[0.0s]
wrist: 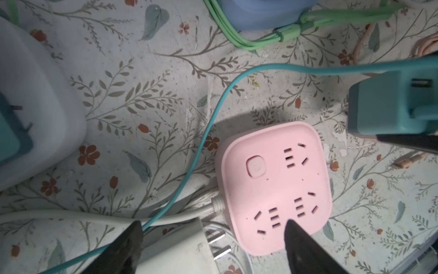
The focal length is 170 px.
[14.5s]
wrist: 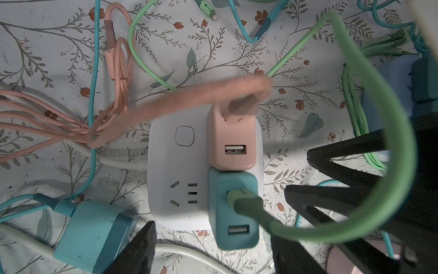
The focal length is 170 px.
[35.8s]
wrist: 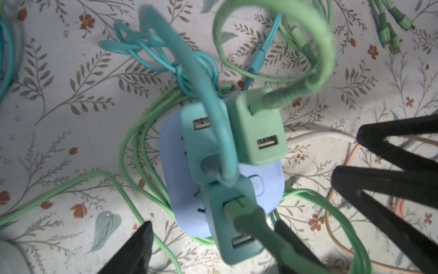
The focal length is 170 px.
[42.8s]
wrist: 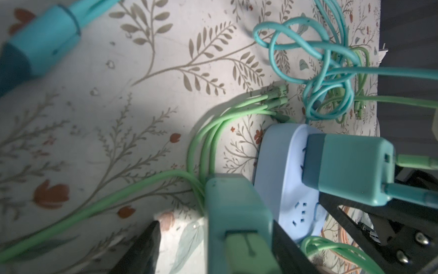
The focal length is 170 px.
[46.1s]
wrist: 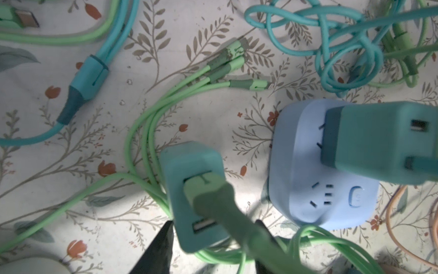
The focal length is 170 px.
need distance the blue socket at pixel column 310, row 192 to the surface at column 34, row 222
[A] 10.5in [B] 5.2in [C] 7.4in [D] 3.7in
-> [C]
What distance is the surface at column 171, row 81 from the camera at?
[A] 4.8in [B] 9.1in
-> [A]
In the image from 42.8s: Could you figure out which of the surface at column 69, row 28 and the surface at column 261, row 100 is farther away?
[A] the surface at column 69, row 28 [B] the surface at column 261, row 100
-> [B]
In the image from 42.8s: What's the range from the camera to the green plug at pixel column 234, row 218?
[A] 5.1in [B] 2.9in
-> [B]
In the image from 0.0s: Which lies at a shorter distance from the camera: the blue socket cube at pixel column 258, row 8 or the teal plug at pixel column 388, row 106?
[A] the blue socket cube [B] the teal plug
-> [B]
